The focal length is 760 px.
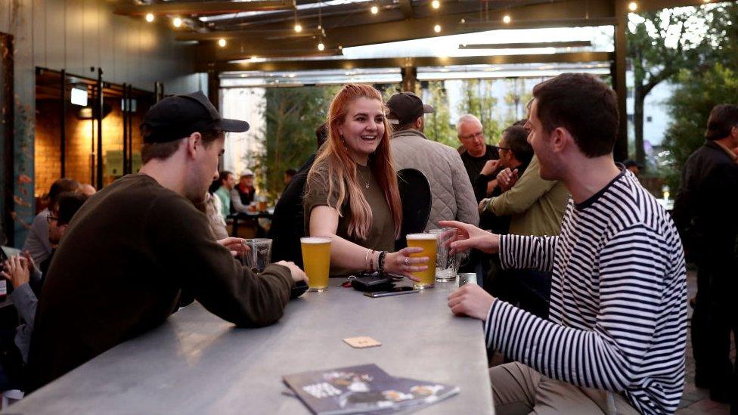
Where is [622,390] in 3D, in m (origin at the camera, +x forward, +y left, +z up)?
(1.76, -0.59, -0.43)

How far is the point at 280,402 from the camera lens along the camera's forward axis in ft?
4.12

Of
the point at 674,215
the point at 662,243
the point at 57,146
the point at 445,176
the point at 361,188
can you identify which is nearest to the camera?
the point at 662,243

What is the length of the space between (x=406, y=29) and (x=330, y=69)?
4.78 feet

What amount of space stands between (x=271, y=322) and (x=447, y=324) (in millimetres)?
427

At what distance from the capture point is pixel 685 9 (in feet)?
48.0

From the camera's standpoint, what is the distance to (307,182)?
9.10 feet

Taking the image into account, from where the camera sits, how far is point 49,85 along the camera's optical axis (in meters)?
10.0

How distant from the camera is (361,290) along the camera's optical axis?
7.68 ft

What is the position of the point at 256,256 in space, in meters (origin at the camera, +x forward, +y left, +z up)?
(2.25, 0.33, -0.15)

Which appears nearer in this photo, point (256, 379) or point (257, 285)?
point (256, 379)

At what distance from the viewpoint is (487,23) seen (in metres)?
8.48

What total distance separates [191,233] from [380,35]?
10977 millimetres

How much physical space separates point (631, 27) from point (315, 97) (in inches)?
271

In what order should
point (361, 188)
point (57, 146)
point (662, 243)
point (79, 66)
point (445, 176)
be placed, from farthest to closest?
point (57, 146) → point (79, 66) → point (445, 176) → point (361, 188) → point (662, 243)

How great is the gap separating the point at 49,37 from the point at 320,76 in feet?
15.8

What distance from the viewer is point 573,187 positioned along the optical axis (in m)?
1.92

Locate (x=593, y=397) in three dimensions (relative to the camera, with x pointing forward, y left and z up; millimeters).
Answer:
(1840, -546, -461)

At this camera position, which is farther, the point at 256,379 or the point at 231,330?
the point at 231,330

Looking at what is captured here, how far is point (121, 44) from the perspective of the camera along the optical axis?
10.7m

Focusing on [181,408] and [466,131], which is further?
[466,131]

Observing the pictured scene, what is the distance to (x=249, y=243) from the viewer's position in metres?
2.23

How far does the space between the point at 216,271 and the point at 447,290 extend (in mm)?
839
